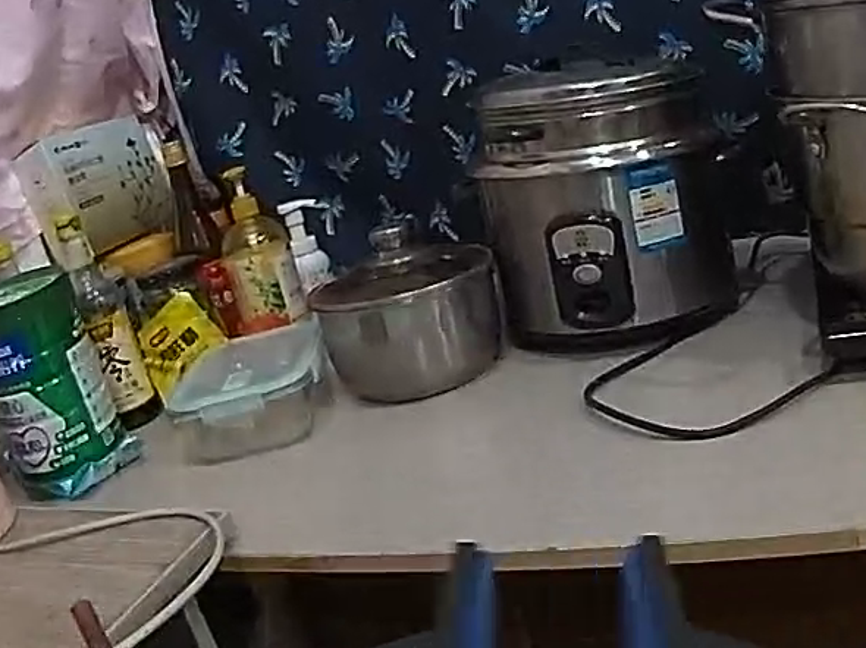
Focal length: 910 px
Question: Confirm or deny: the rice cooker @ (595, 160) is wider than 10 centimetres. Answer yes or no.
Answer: Yes.

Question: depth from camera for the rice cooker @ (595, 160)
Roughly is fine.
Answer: I'd say 80 centimetres.

